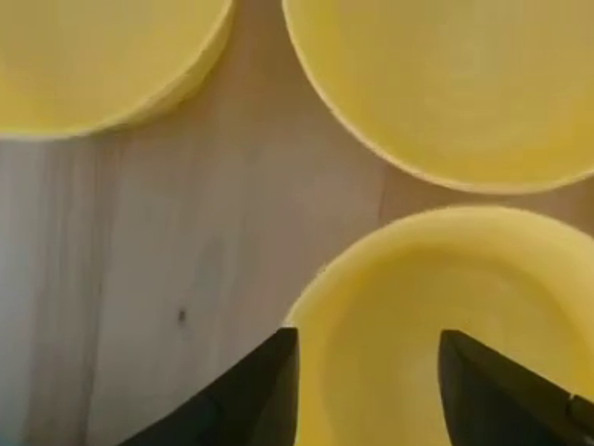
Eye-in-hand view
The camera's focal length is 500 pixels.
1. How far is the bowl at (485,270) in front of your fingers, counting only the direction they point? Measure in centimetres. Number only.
7.9
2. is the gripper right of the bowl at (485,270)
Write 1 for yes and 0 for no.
0
